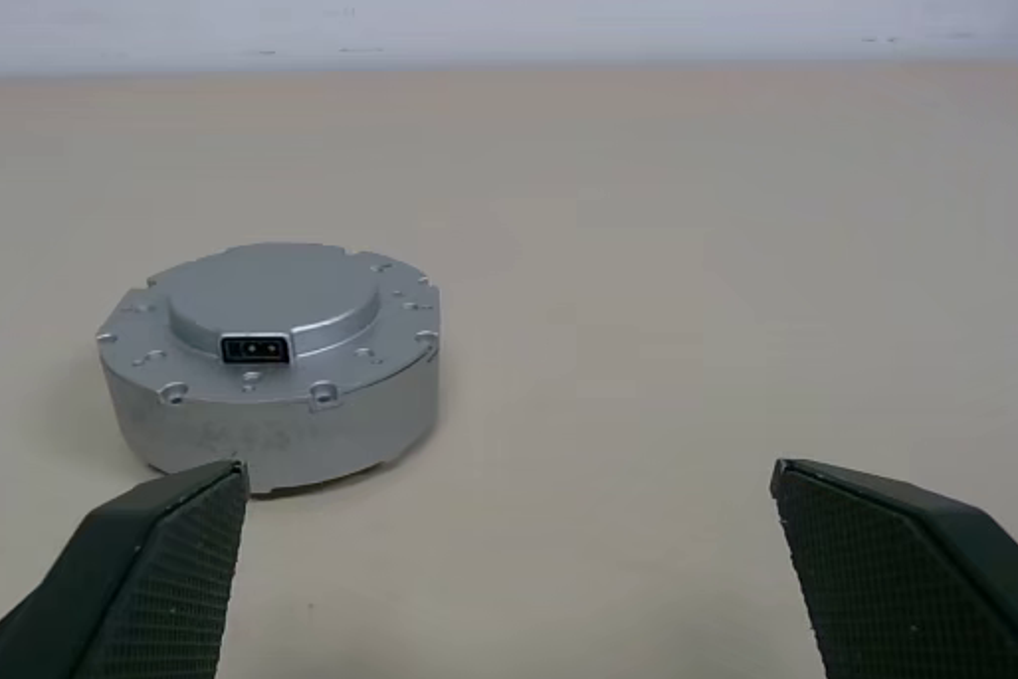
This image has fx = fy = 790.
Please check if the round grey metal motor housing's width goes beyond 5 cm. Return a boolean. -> true
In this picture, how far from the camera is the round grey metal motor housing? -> about 19.1 cm
